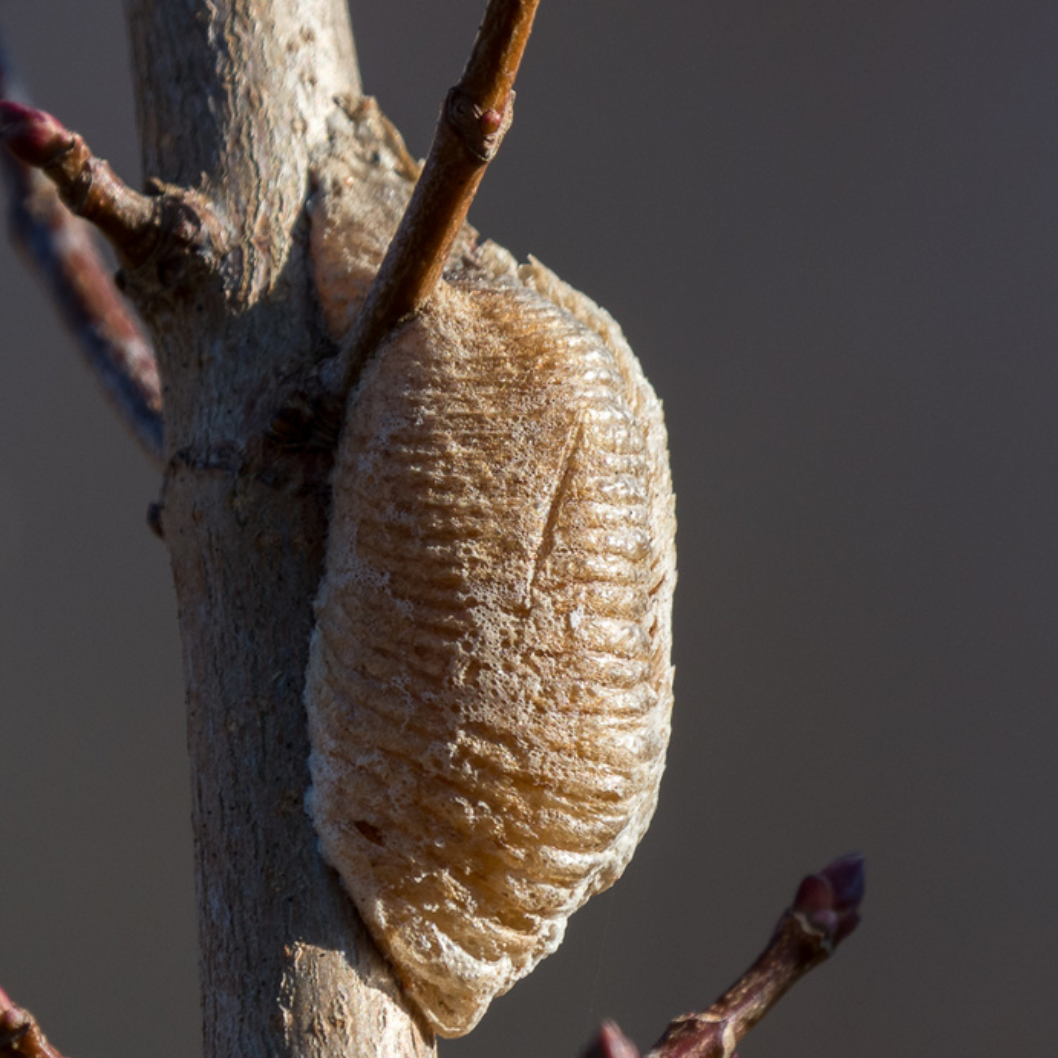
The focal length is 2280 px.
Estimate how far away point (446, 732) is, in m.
0.084
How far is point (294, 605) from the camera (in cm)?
8.7
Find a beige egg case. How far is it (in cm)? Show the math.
Pixel: (493, 625)
Opposite edges: (460, 1035), (506, 261)
Span in pixels = √((506 − 460)² + (1035 − 261)²) = 775 px
True span ≈ 2.9 cm
Depth = focal length × true span / span in pixels = 2280 × 2.9 / 775 = 8.5 cm
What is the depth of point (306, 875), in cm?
8.4
